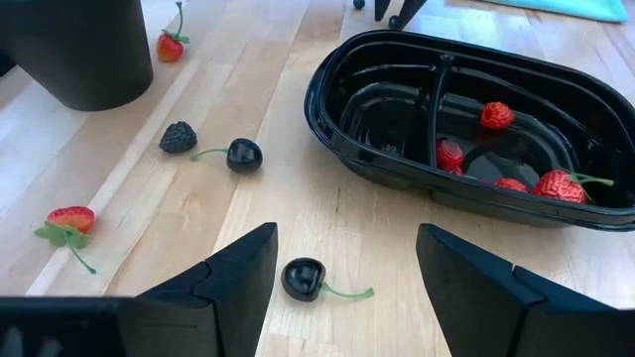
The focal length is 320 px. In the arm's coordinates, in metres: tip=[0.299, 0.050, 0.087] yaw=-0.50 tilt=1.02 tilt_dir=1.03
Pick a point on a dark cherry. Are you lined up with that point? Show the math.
Dark cherry: pixel (303, 278)
Where the gripper would land if lowered straight down: (328, 318)
Offset right in the picture ≈ -0.015 m
Offset up in the picture ≈ 0.016 m
Picture right, in the arm's axes = (cos(yaw), sin(yaw)) = (cos(-0.50), sin(-0.50)) = (0.878, -0.479)
Picture up, in the arm's axes = (-sin(yaw), cos(yaw)) = (0.479, 0.878)
Move = offset right * picture right + offset up * picture up = -0.015 * (0.878, -0.479) + 0.016 * (0.479, 0.878) = (-0.006, 0.021) m
Target = tip + move = (0.299, 0.050) + (-0.006, 0.021) = (0.293, 0.071) m
Distance to move = sqrt((-0.006)^2 + 0.021^2) = 0.022 m
Lined up (within 0.02 m)? 0.022 >= 0.02, so no
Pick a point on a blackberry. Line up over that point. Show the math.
Blackberry: pixel (177, 137)
Where the gripper would land if lowered straight down: (328, 318)
Offset right in the picture ≈ -0.113 m
Offset up in the picture ≈ 0.121 m
Picture right, in the arm's axes = (cos(yaw), sin(yaw)) = (cos(-0.50), sin(-0.50)) = (0.878, -0.479)
Picture up, in the arm's axes = (-sin(yaw), cos(yaw)) = (0.479, 0.878)
Move = offset right * picture right + offset up * picture up = -0.113 * (0.878, -0.479) + 0.121 * (0.479, 0.878) = (-0.041, 0.160) m
Target = tip + move = (0.299, 0.050) + (-0.041, 0.160) = (0.258, 0.210) m
Distance to move = sqrt((-0.041)^2 + 0.160^2) = 0.165 m
Lined up already (within 0.02 m)? 0.165 >= 0.02, so no
